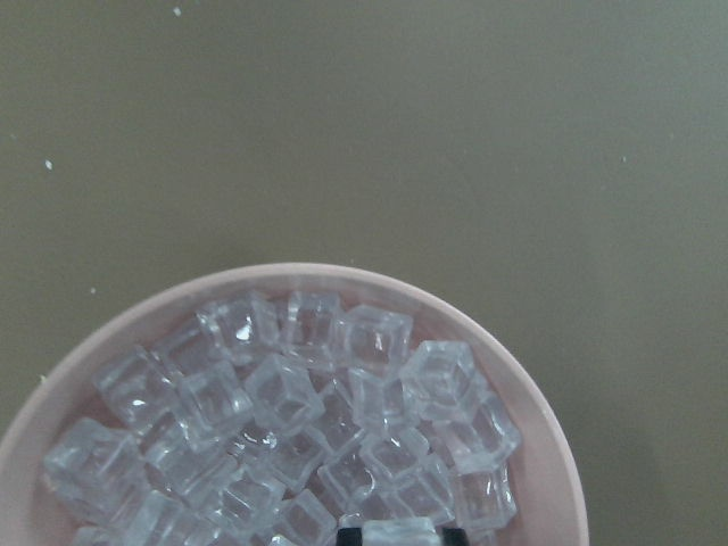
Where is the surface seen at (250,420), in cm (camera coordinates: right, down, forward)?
(-4.3, 5.5, 20.1)

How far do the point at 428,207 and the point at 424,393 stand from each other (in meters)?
0.12

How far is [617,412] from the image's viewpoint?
0.29 m

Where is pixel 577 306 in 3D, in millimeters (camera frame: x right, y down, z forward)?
(116, 17, 290)

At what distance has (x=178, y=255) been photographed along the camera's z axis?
25.7 cm

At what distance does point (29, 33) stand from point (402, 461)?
0.842 ft

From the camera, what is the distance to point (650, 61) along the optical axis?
297 millimetres

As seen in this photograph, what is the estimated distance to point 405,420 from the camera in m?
0.20

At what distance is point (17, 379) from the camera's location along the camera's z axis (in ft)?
0.80

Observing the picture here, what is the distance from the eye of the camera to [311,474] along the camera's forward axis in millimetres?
212

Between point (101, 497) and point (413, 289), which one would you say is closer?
point (101, 497)

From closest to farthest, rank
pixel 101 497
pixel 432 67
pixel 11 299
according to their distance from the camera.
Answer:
pixel 101 497 < pixel 11 299 < pixel 432 67

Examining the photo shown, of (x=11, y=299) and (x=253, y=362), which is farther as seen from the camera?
(x=11, y=299)

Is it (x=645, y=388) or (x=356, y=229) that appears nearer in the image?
(x=356, y=229)

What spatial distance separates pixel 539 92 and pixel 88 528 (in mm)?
289

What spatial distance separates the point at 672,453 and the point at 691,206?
0.461 feet

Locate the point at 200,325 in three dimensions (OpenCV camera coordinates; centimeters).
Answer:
(-5.9, 1.8, 19.0)

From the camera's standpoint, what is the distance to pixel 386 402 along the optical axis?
0.654 feet

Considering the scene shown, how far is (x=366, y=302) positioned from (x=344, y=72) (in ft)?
0.45

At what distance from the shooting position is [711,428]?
303mm

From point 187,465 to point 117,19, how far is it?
0.21 metres

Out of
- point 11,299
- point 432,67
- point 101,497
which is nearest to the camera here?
point 101,497

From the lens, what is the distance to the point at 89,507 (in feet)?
0.61
